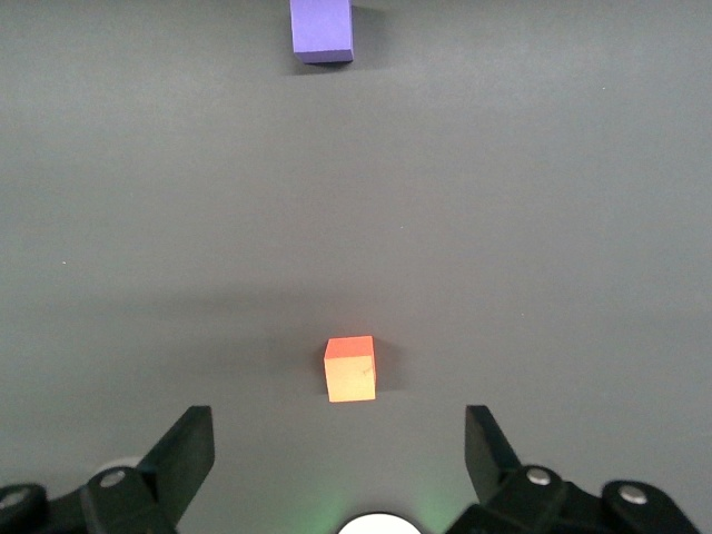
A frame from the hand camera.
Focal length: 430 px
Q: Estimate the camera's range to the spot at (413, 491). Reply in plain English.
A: Seen from the camera, the spot at (413, 491) lies at a depth of 66.4cm.
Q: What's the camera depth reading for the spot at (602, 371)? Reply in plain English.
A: The camera depth at the spot at (602, 371) is 59.9cm.
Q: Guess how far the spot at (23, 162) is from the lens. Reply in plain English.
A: The range from the camera to the spot at (23, 162) is 55.5cm.
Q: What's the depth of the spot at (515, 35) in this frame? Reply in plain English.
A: In this image, the depth of the spot at (515, 35) is roughly 49.4cm.
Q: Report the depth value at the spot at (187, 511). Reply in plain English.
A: The spot at (187, 511) has a depth from the camera of 69.1cm.
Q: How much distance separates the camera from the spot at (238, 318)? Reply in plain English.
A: The spot at (238, 318) is at a depth of 60.1cm.
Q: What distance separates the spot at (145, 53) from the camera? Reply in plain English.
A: Measured from the camera, the spot at (145, 53) is 51.6cm away.
